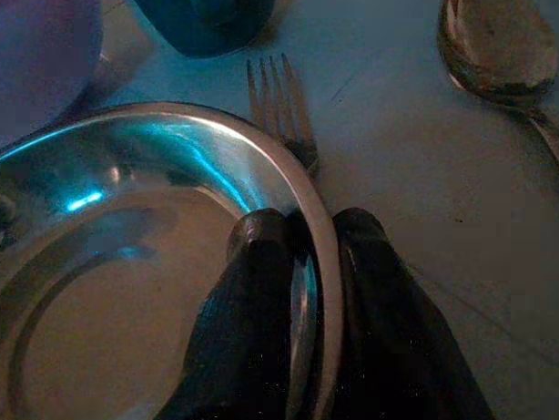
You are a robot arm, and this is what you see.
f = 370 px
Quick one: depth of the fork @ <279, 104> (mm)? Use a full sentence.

Looking through the camera, the fork @ <279, 104> is about 146 millimeters away.

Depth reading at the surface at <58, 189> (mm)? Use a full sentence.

Looking through the camera, the surface at <58, 189> is about 139 millimeters away.

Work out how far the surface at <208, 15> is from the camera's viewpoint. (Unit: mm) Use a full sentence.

The surface at <208, 15> sits 133 millimeters from the camera.

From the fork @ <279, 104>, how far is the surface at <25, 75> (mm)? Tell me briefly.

Straight-line distance, the fork @ <279, 104> to the surface at <25, 75>: 92 millimeters.

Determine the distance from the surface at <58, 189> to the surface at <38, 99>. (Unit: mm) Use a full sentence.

The distance from the surface at <58, 189> to the surface at <38, 99> is 33 millimeters.

